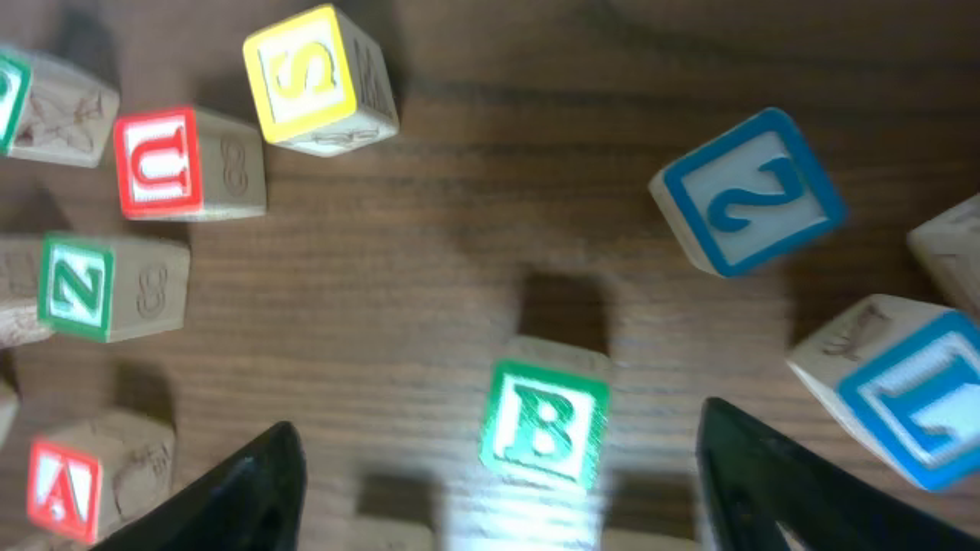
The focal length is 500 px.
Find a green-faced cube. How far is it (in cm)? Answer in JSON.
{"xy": [545, 406], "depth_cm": 12.4}
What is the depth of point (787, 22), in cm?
13.3
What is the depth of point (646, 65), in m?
0.142
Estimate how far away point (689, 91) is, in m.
0.140
